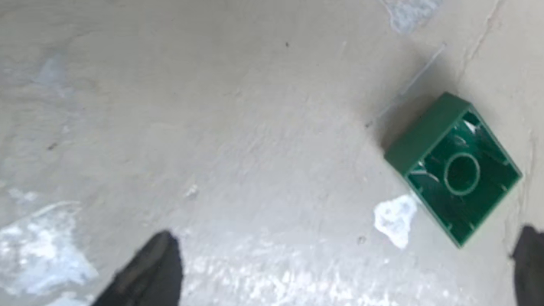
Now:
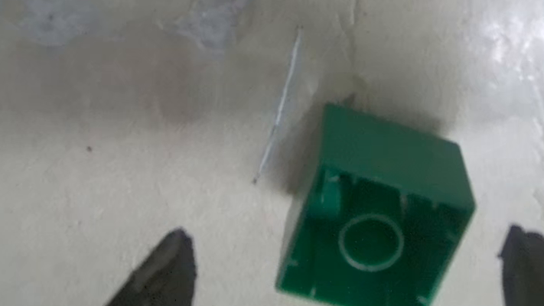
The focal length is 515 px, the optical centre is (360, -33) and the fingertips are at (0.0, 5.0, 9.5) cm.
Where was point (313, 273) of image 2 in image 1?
[418, 179]
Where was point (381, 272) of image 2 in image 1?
[458, 197]
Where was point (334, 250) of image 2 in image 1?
[441, 169]
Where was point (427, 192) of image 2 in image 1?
[504, 153]
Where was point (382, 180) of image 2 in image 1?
[487, 135]
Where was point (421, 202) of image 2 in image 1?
[498, 158]
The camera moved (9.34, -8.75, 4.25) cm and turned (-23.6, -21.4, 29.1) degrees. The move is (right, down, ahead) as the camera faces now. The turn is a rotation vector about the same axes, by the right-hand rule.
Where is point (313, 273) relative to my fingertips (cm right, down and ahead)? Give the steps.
Same point in image 1: (418, 179)
Lens distortion: small
With the camera's turn undone = (418, 179) rotated by (23.6, 21.4, -29.1) degrees = (668, -134)
Parallax in y = -134 - 273 = -407 px
Pixels from centre = -134 - (-33) = -101 px
Depth = (focal length × move down - pixels from centre × move ahead) / parallax = (515 × (-8.75) - (-101) × 4.25) / (-407) = (-4506.25 - (-429.25)) / (-407) = -4077 / (-407) = 10.0 cm
Right of the camera ≈ -0.9 cm
Down from the camera ≈ 5.6 cm
Offset = (right, down, depth) - fingertips = (-0.9, 5.6, 10.0) - (0.0, 5.0, 9.5) = (-0.9, 0.6, 0.5) cm
Would closing now pinch that exact spot? yes
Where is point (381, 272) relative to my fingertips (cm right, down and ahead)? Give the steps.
Same point in image 1: (458, 197)
Lens distortion: small
With the camera's turn undone = (458, 197) rotated by (23.6, 21.4, -29.1) degrees = (724, -138)
Parallax in y = -138 - 272 = -410 px
Pixels from centre = -138 - (-33) = -105 px
Depth = (focal length × move down - pixels from centre × move ahead) / parallax = (515 × (-8.75) - (-105) × 4.25) / (-410) = (-4506.25 - (-446.25)) / (-410) = -4060 / (-410) = 9.9 cm
Right of the camera ≈ 0.4 cm
Down from the camera ≈ 5.5 cm
Offset = (right, down, depth) - fingertips = (0.4, 5.5, 9.9) - (0.0, 5.0, 9.5) = (0.4, 0.5, 0.4) cm
Would closing now pinch that exact spot? yes
